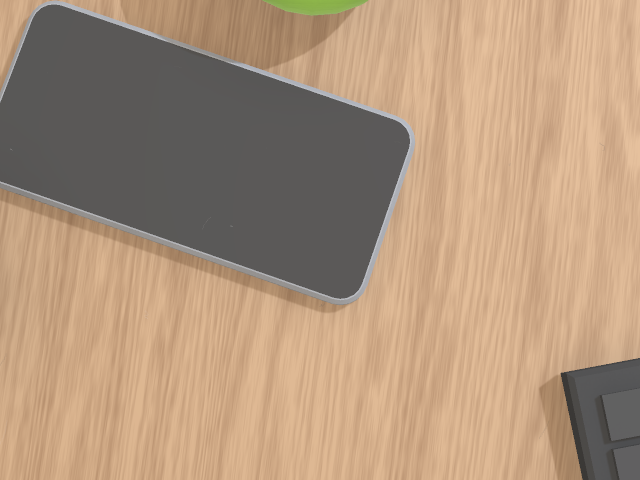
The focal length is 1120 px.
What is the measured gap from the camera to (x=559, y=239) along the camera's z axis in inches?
16.34

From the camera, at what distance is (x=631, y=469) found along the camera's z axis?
0.39 metres

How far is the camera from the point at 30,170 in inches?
16.10

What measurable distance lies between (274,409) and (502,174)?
0.396ft

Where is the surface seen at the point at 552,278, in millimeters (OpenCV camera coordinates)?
(86, 14, 414)

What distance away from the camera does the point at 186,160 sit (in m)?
0.41

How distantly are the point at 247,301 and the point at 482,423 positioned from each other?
0.10 m

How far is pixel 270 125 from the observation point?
41.1 cm

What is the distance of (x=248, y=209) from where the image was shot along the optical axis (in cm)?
40.8

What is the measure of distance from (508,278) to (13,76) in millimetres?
196

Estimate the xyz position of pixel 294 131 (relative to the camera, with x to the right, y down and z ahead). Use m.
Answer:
(-0.009, -0.040, 0.411)

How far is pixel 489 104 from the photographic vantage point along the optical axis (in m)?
0.42

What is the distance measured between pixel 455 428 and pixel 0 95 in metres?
0.21

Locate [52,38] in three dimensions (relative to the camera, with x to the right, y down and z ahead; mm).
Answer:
(-99, -74, 414)

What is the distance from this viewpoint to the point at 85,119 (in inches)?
16.18

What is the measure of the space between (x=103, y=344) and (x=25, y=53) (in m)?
0.11

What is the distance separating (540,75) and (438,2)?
0.05 m

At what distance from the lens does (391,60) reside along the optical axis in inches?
16.61
